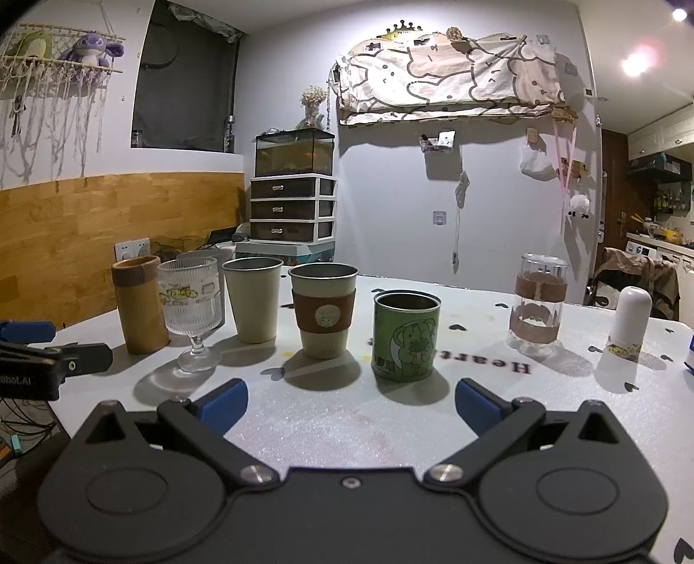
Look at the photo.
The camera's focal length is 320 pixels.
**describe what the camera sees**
A robot gripper faces a white table holding a row of assorted cups, a clear glass and a white bottle-like object, with a drawer unit and a patterned cloth on the wall behind.

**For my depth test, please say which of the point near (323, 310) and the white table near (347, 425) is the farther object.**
The point near (323, 310).

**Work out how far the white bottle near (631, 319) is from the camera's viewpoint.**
34.4 cm.

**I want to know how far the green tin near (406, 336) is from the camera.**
32.2 cm.

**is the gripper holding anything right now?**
No, there's nothing between its fingers.

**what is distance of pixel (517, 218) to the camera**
110.8 cm.

